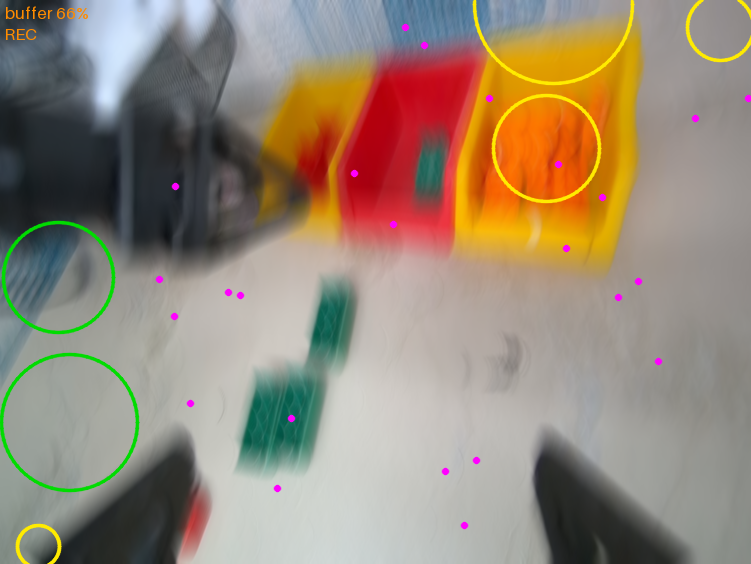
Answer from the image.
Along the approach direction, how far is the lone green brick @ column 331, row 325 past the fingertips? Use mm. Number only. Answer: 216
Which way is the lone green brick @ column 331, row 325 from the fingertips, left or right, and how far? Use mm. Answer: left by 28
